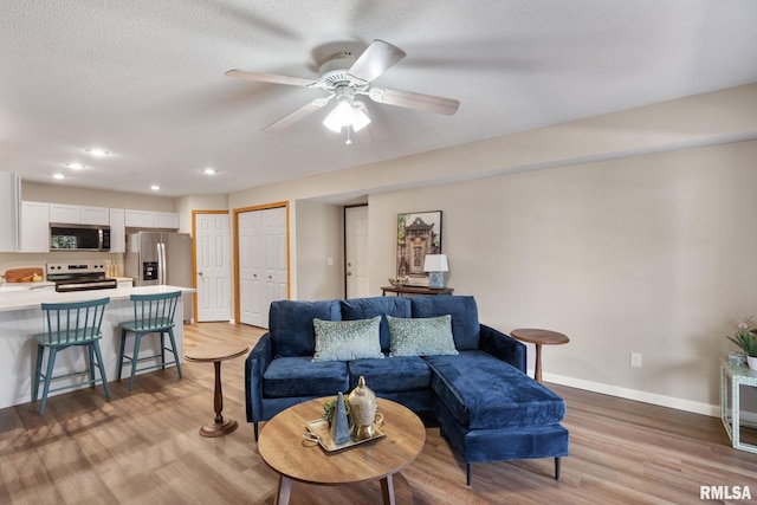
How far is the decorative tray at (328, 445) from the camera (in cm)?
166.1
